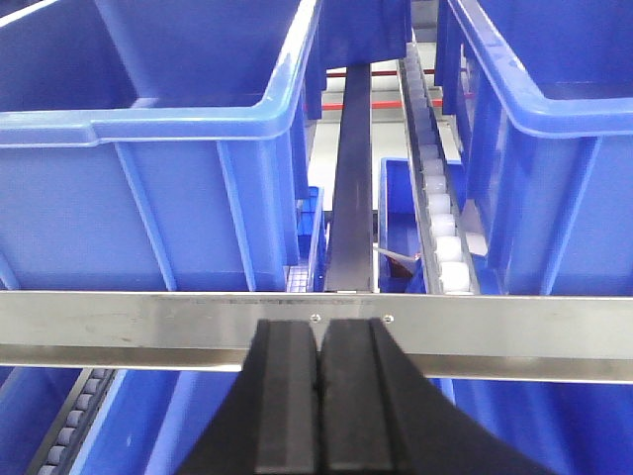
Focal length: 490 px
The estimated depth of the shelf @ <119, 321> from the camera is 41.7 cm.
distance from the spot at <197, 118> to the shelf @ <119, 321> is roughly 20.8 cm
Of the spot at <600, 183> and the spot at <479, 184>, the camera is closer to the spot at <600, 183>.
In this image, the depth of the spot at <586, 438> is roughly 78.0 cm.
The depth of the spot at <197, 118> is 30.6 cm.
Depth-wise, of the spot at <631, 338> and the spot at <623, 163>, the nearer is the spot at <623, 163>.
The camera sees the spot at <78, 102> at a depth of 65.5 cm.
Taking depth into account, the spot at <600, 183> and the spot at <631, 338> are 13.8 cm apart.
